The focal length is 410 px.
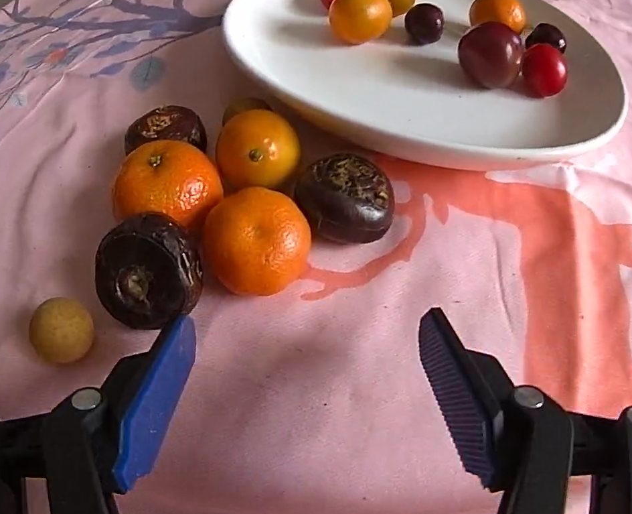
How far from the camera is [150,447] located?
7.8 centimetres

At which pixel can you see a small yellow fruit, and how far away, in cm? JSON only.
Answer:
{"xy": [61, 331], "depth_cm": 11.8}

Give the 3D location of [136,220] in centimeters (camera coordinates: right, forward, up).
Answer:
(-5.9, 12.7, 1.1)

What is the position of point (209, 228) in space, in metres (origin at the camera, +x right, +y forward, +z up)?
(-0.036, 0.137, 0.009)

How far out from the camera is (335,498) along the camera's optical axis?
109mm

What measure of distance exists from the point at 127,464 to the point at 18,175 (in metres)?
0.194

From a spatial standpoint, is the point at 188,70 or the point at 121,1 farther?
the point at 121,1

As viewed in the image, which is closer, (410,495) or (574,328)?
(410,495)

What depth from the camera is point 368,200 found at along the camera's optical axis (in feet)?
0.487

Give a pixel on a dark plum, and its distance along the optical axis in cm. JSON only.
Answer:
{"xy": [491, 55], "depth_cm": 18.7}

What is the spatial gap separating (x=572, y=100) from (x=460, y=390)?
208 mm

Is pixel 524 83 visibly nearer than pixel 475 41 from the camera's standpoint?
No

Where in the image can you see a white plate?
[416,122]

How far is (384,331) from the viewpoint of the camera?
0.143 metres

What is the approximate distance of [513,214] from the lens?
0.556 feet

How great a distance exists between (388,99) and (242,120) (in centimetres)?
8.8

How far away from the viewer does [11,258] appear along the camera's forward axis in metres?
0.154

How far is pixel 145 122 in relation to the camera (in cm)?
17.5

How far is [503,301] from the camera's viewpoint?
0.147 meters
